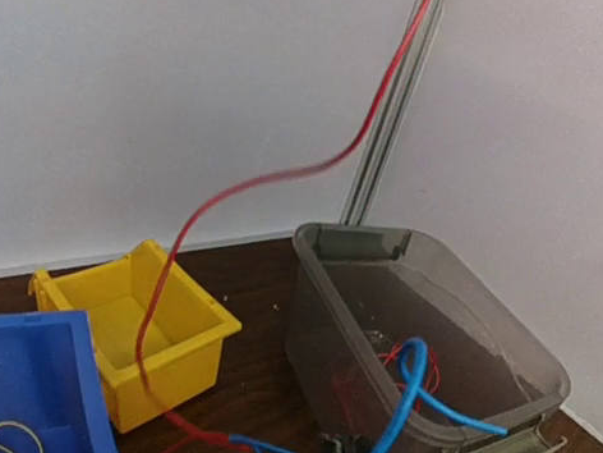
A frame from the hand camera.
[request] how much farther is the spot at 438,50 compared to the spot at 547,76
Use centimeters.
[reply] 12.9 centimeters
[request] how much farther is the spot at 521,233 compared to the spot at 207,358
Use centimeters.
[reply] 18.4 centimeters
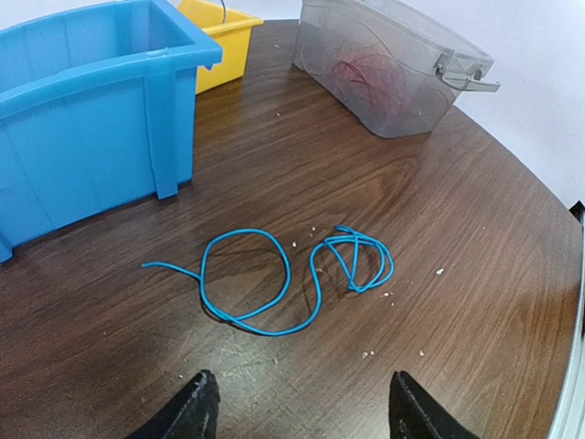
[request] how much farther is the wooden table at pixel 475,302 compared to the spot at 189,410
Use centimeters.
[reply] 15.8 centimeters
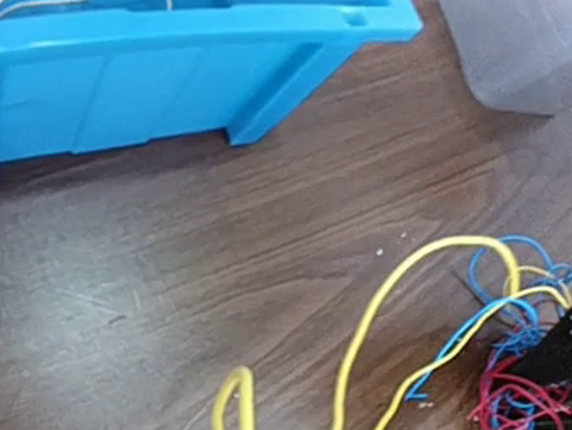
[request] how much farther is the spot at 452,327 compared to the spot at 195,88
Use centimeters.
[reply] 10.1 centimeters
